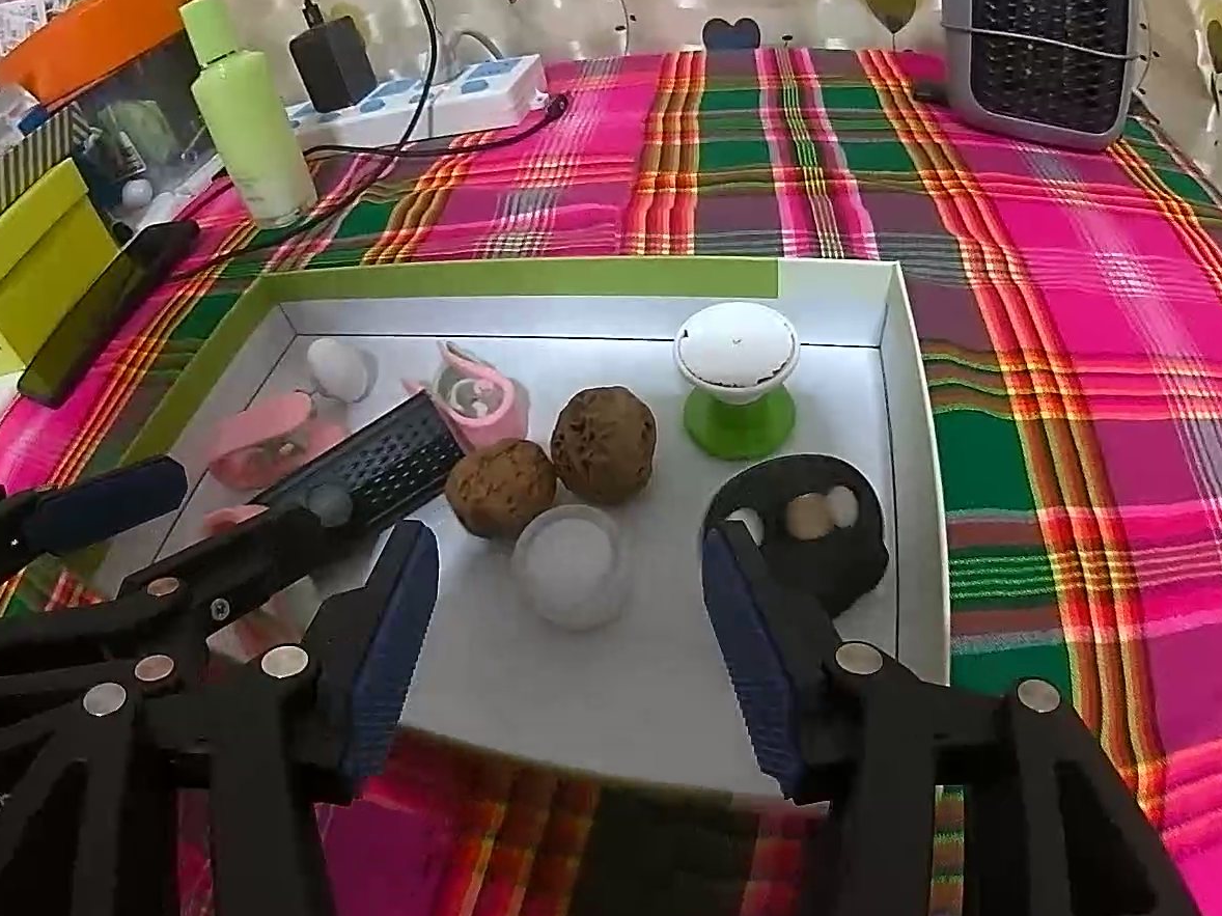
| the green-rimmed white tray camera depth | 5.9 inches. |
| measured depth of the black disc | 5.3 inches. |
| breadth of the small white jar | 1.0 inches. |
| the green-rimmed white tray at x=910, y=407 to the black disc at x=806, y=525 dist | 1.8 inches. |
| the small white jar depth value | 5.8 inches. |
